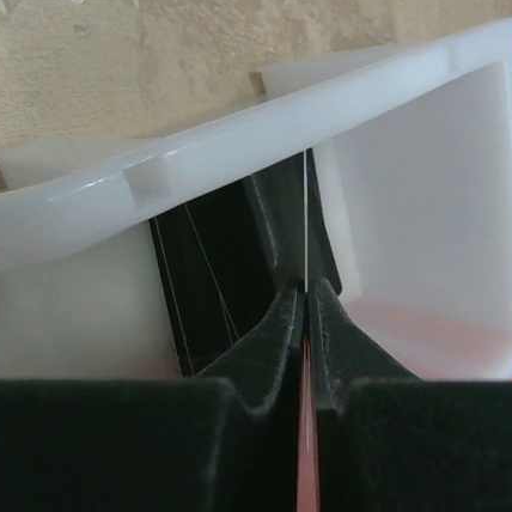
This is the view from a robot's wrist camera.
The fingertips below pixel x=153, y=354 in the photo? No.
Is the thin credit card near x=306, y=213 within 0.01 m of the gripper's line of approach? No
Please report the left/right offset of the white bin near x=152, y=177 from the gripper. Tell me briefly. 0.023 m left, roughly.
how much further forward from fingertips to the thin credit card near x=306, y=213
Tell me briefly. About 0.053 m along the axis.
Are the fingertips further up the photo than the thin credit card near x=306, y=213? No.
